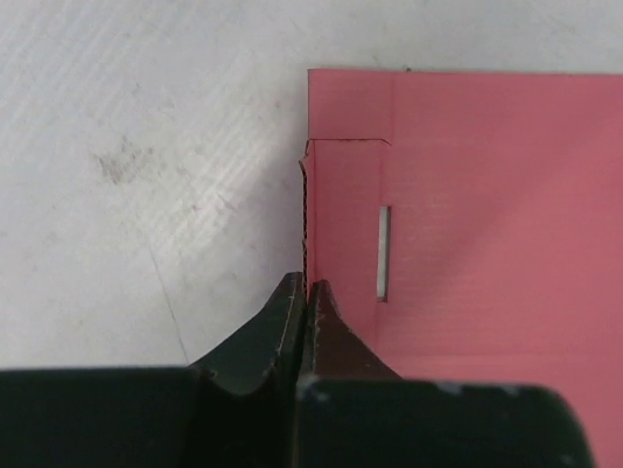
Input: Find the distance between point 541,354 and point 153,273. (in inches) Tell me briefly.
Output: Point 541,354 and point 153,273 sit about 5.7 inches from each other.
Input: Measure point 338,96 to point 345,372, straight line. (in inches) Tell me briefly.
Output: A straight line from point 338,96 to point 345,372 would be 3.9 inches long.
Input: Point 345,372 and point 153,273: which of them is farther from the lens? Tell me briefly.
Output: Looking at point 345,372 and point 153,273, the one further back is point 153,273.
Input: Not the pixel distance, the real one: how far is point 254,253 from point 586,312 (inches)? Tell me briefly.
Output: The distance of point 254,253 from point 586,312 is about 4.8 inches.
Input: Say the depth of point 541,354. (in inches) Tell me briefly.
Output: The z-distance from the camera to point 541,354 is 6.5 inches.
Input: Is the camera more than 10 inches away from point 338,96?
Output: No
